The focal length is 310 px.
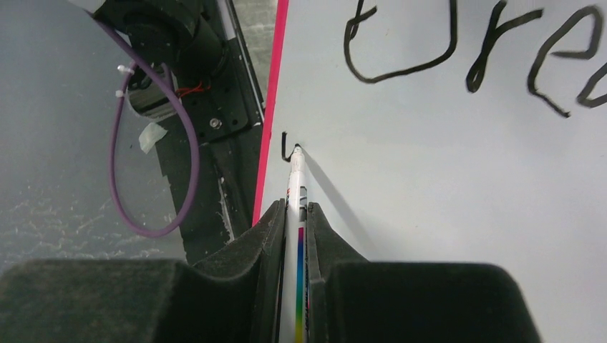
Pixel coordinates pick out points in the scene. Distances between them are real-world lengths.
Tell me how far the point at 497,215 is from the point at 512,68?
74 mm

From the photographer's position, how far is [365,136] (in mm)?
177

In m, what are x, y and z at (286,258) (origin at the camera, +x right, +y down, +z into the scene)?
(-0.008, 0.031, 0.111)

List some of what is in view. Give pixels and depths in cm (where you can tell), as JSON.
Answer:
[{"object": "slim white marker", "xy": [295, 178], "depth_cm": 15.8}, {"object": "short fresh stroke", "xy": [284, 148]}]

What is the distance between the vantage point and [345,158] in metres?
0.18

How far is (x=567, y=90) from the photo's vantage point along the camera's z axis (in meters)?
0.12

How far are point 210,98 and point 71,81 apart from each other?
0.21 m

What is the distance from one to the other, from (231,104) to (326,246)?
0.918 feet

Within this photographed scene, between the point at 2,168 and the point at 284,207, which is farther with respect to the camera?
the point at 2,168

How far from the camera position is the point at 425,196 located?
0.17m

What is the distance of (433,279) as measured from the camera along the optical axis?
1.31 inches

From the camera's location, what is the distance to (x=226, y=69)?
1.145ft

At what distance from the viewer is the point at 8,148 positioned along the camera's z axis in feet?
1.29

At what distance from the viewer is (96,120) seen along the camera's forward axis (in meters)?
0.38

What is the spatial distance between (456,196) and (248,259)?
128 millimetres

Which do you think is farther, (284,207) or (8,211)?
(8,211)

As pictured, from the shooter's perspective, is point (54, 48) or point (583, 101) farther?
point (54, 48)

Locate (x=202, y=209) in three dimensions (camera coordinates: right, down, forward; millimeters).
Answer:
(-113, 42, 327)
